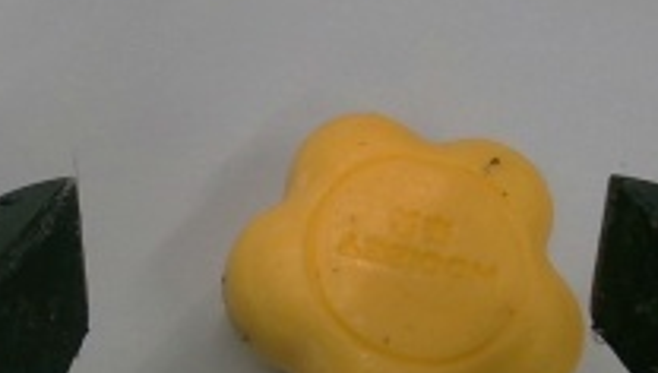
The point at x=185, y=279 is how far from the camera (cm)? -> 14.8cm
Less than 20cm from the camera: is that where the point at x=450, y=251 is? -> yes
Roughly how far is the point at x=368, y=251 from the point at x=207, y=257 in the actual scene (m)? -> 0.047m
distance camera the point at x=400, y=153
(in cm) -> 12.9cm
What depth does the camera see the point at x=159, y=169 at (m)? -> 0.159m
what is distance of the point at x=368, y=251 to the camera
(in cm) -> 11.9cm
